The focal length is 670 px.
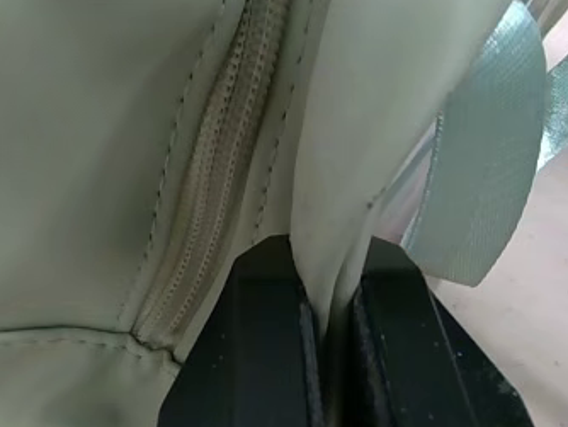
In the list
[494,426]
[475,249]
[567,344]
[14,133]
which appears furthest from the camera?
[567,344]

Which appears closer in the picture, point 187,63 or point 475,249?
point 187,63

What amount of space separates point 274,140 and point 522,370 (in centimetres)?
16.6

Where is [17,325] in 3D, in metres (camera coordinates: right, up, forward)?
(-0.043, -0.018, 0.106)

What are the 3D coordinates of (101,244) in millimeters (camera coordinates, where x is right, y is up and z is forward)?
(-28, -5, 100)

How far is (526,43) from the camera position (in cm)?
9.5

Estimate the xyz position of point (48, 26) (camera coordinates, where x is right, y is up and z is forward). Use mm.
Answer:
(-29, 23, 80)

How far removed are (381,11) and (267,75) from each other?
23 mm

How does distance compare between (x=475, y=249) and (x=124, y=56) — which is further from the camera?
(x=475, y=249)

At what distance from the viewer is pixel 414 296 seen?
0.07 metres

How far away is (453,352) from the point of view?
67 mm

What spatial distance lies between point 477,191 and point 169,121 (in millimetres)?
53

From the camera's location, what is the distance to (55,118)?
3.41 inches

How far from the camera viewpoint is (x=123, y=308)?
10.7 centimetres

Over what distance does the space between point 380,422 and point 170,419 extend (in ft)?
0.07

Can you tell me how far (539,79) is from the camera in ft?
0.34

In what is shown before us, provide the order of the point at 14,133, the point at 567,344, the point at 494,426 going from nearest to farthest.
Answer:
1. the point at 494,426
2. the point at 14,133
3. the point at 567,344

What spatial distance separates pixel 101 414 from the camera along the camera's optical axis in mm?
120

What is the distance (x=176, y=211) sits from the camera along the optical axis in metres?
0.10

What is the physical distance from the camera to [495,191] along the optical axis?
0.377 feet

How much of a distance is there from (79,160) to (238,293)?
34 mm

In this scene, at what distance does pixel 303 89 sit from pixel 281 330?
35 mm

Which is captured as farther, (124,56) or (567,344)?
(567,344)
